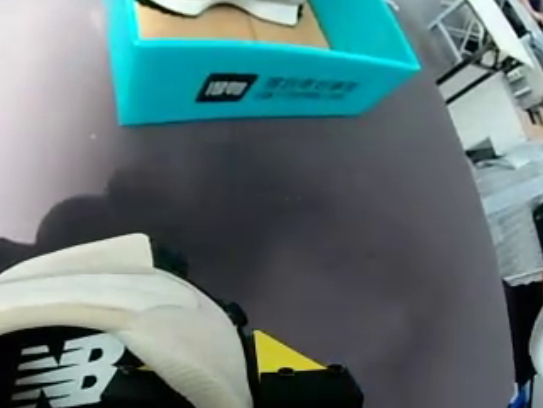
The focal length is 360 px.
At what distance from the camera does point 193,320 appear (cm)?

It's 8.0 centimetres away.

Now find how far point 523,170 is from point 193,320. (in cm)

Approximately 352.6 centimetres.

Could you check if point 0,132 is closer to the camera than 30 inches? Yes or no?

Yes

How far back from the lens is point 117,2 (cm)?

29.4 centimetres.

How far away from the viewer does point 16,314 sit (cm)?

Somewhere near 6.2 centimetres.

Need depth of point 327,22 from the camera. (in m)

Close to 0.557 metres.

